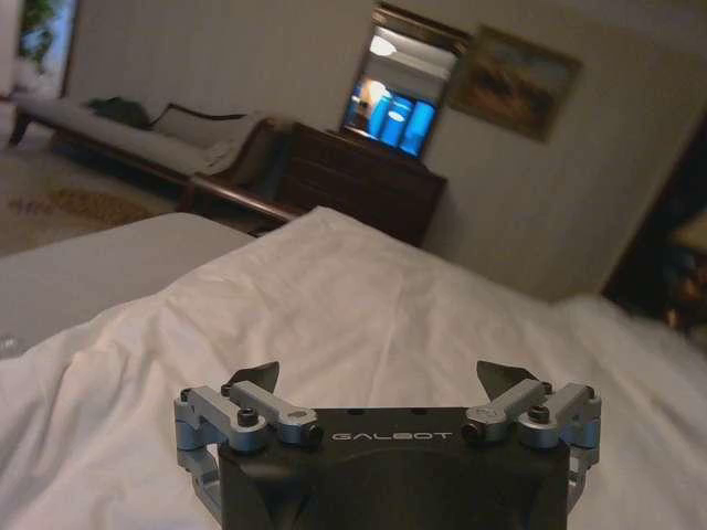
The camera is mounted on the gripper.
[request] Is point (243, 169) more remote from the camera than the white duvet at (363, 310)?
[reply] yes
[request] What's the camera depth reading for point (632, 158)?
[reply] ~10.8 ft
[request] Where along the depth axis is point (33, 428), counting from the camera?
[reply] ~1.3 ft
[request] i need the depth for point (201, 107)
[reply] ~11.7 ft
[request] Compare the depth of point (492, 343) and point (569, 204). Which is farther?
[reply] point (569, 204)
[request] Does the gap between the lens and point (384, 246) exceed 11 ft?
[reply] no
